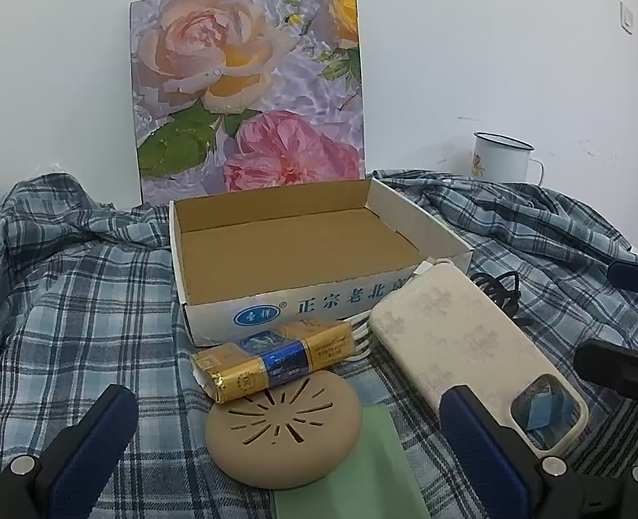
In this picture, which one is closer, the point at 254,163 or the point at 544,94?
the point at 254,163

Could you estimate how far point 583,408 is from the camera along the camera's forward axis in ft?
0.476

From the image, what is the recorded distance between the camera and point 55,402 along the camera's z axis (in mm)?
177

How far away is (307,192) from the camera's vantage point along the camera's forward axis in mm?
402

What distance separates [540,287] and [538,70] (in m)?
0.565

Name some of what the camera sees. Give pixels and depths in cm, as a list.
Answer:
- gold packet [278,358]: 17.5 cm
- open cardboard box [302,249]: 34.9 cm
- plaid cloth [100,309]: 25.5 cm
- tan round silicone case [284,432]: 15.3 cm

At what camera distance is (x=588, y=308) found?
11.03 inches

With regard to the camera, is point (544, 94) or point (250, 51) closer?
point (250, 51)

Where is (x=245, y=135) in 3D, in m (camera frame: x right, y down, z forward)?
(-0.088, -0.154, 0.423)

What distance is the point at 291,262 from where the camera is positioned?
33.0cm

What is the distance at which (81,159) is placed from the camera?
399 millimetres

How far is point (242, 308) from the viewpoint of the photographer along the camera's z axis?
224 mm

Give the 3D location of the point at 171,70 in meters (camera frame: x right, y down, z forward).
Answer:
(-0.173, -0.234, 0.372)

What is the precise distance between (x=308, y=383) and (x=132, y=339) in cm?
14.3

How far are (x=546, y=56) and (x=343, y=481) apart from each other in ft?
2.763

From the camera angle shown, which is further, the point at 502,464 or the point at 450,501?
the point at 450,501

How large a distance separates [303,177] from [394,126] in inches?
7.89

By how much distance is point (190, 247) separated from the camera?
1.124 ft
